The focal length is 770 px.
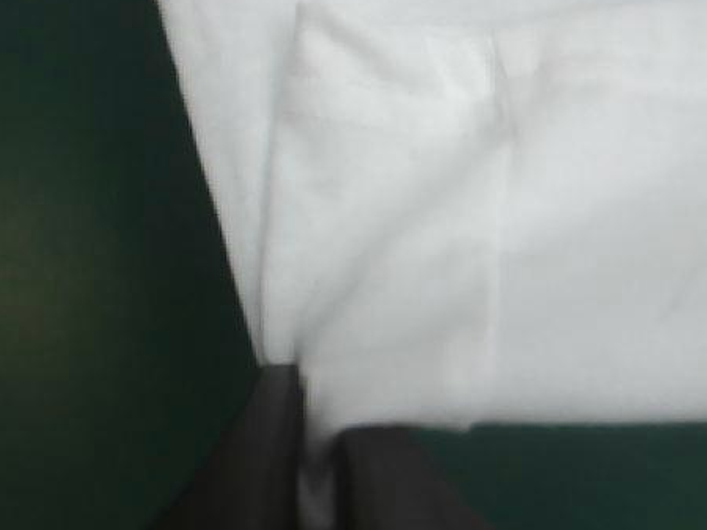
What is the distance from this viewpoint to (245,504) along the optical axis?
0.080 meters

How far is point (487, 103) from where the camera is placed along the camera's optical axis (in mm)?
176

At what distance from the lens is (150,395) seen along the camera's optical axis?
19.2cm

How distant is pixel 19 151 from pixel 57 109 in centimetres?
1.4

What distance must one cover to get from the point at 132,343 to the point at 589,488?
0.385ft

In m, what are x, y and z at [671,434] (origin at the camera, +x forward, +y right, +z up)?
(0.196, 0.076, -0.041)

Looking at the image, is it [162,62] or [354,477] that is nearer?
[354,477]

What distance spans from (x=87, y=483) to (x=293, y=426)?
0.394 ft

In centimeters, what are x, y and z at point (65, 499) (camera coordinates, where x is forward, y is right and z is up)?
(19.7, -7.2, -5.9)

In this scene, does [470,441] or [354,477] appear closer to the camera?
[354,477]

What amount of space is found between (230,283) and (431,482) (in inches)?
4.32

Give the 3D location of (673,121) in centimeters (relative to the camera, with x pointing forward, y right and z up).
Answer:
(18.0, 7.2, 3.3)

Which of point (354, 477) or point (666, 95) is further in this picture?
point (666, 95)

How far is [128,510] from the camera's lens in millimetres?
198

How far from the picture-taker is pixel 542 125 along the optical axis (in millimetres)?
177

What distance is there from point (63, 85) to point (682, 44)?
14.2cm

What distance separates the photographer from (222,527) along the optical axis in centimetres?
7.6

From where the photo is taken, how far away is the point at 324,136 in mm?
168

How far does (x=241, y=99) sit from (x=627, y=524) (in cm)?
14.0

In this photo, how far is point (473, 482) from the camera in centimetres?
19.9

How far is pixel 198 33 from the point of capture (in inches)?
6.51
